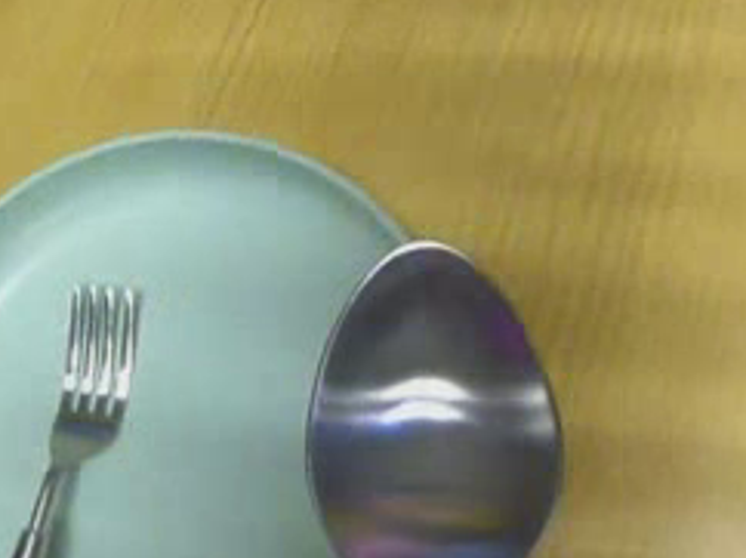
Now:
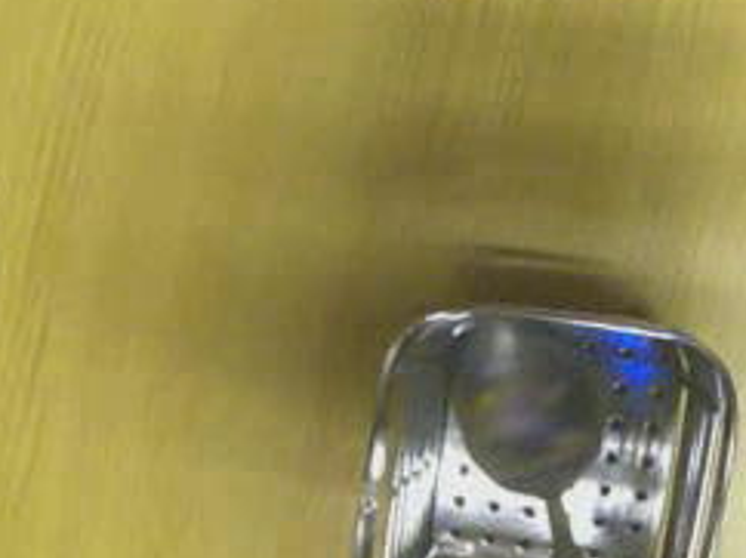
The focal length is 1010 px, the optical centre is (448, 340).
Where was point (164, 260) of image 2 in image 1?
[729, 453]
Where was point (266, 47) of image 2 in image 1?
out of view
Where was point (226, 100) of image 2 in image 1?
out of view
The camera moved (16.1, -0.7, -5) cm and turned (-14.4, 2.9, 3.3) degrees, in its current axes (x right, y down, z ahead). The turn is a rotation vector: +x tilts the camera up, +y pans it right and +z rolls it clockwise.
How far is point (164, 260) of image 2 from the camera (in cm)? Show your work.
Same point in image 1: (729, 453)
Lens distortion: too large to triangulate
Depth: about 33.2 cm
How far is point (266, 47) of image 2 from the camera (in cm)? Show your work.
Same point in image 1: out of view, so can't triangulate
Depth: about 32.3 cm
